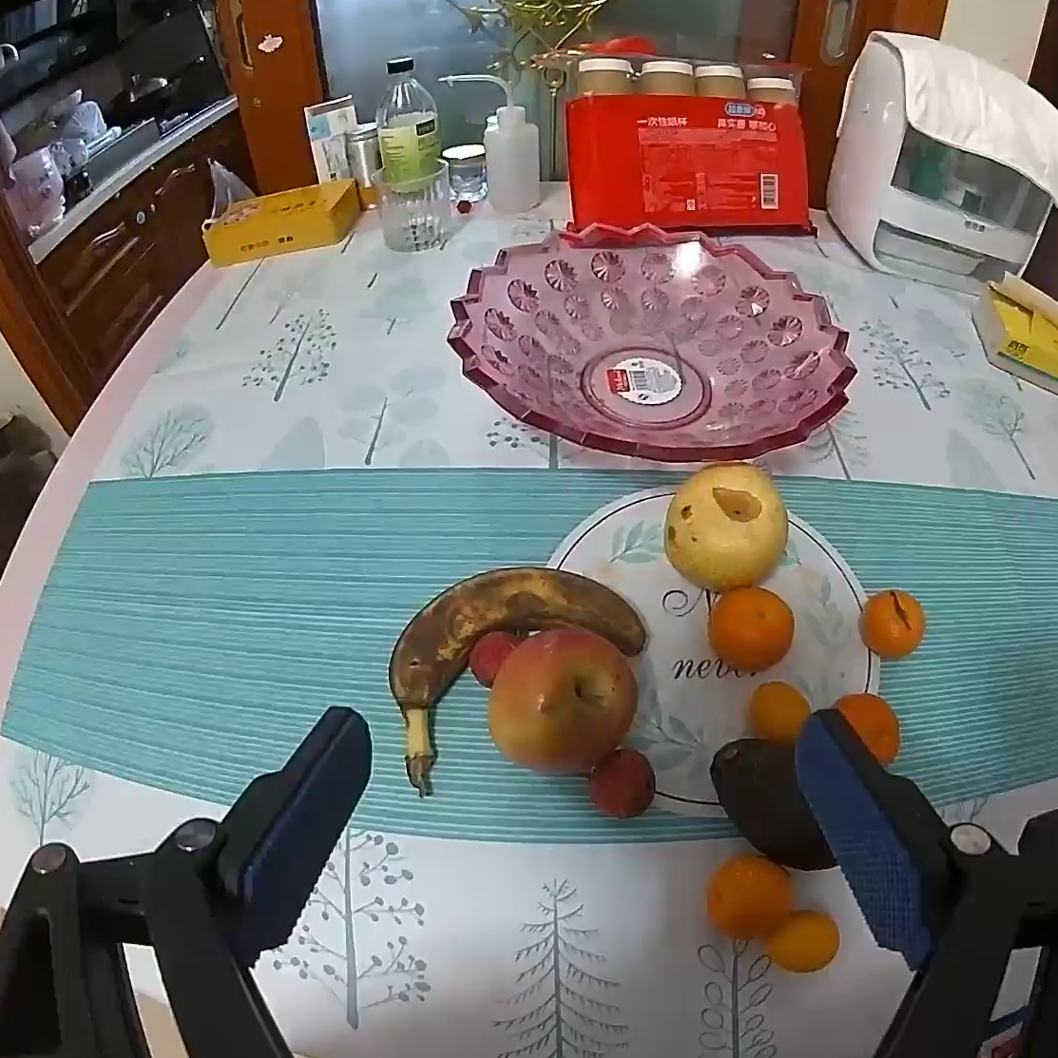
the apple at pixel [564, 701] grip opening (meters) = 0.064
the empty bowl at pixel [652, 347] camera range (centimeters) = 44.7
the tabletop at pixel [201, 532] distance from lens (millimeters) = 347
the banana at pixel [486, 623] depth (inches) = 11.5
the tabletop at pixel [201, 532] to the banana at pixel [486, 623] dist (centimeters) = 22.8
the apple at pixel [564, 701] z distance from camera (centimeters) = 23.5
